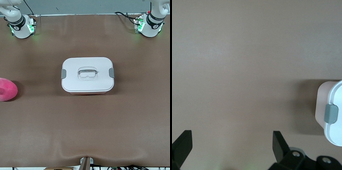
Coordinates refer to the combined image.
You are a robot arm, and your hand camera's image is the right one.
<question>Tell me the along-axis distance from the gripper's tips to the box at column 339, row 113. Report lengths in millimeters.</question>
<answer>roughly 289 mm</answer>
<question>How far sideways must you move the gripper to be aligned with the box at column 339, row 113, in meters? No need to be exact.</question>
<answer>right by 0.34 m</answer>
